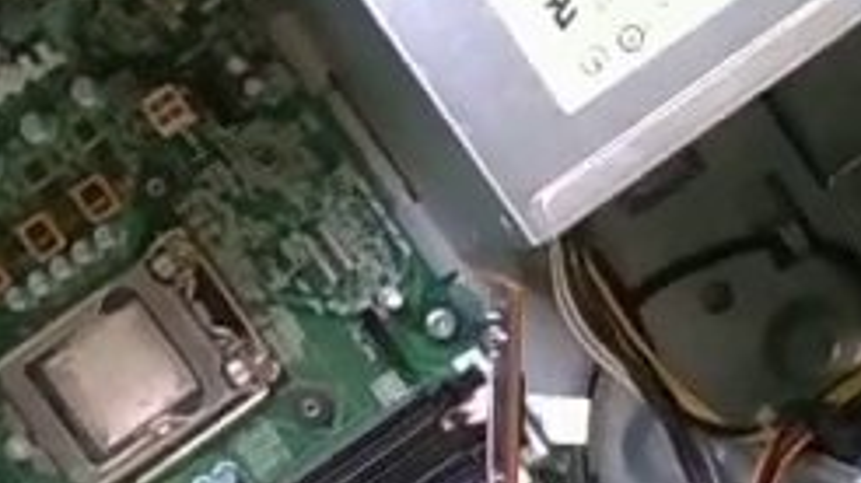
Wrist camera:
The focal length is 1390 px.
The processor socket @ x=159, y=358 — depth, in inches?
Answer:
I'd say 15.0 inches.
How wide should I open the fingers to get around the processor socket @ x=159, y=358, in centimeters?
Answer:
Best guess: 6.8 centimeters.
